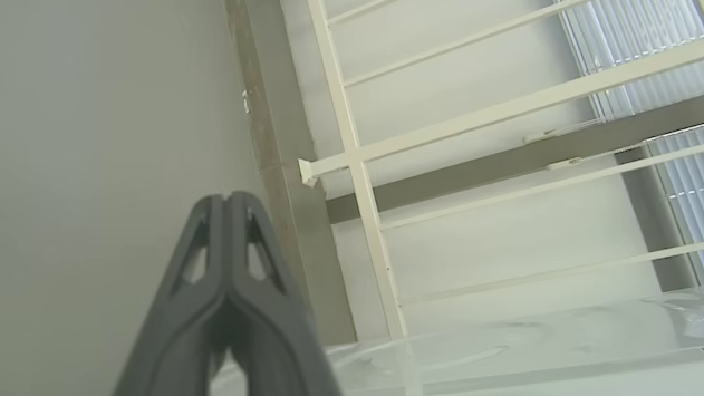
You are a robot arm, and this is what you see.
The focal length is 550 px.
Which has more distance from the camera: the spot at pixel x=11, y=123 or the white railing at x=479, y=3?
white railing at x=479, y=3
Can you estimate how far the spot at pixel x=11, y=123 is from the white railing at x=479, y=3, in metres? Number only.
0.933
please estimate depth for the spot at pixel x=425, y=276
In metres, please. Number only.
1.255
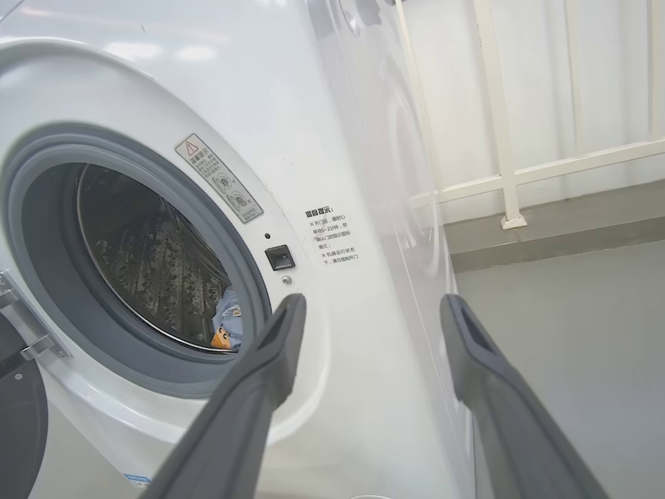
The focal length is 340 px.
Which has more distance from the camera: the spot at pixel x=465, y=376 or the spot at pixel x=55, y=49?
spot at pixel x=55, y=49
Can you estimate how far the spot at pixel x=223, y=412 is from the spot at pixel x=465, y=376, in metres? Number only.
0.054
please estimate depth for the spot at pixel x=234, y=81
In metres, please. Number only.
0.223
